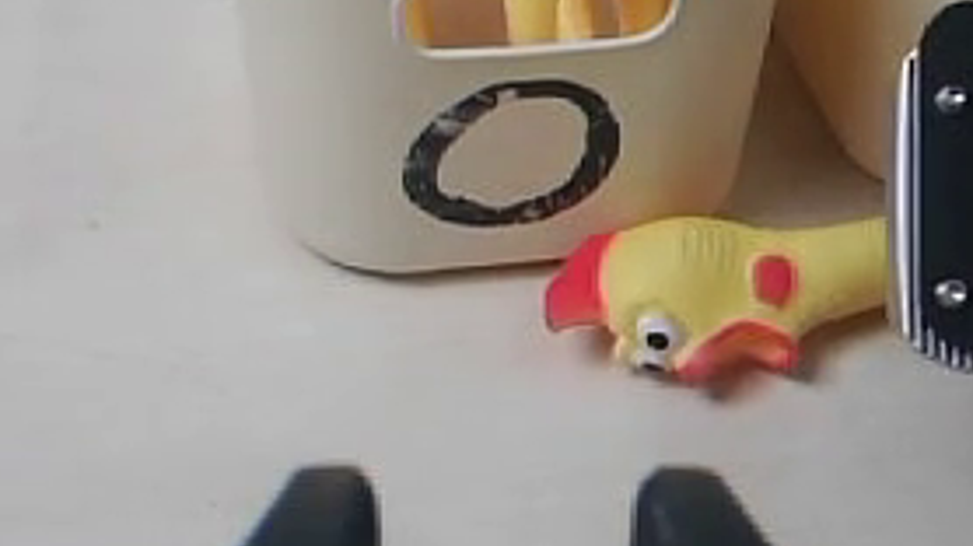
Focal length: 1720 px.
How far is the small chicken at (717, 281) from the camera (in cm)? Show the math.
True size: about 4.7 cm
Edge pixels: (717, 218), (717, 379)
Size in pixels = 379 - 218 = 161 px
Depth = focal length * true size / size in pixels = 1720 * 4.7 / 161 = 50.2 cm
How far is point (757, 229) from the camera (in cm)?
52.6
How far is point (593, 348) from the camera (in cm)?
52.2
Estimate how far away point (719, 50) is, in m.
0.50
